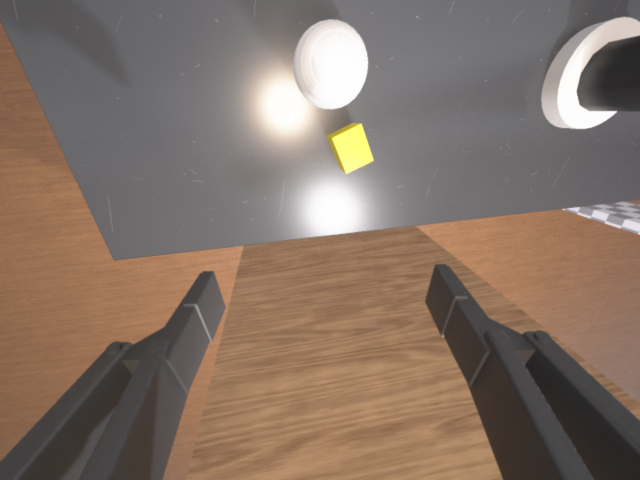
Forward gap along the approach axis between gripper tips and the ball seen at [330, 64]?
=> 110mm
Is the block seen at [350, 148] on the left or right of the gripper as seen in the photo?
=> Right
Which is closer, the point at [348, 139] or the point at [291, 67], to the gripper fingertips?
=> The point at [348, 139]
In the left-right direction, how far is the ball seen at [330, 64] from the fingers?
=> 5mm right
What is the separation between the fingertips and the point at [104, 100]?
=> 235mm
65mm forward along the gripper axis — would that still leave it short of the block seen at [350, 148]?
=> Yep
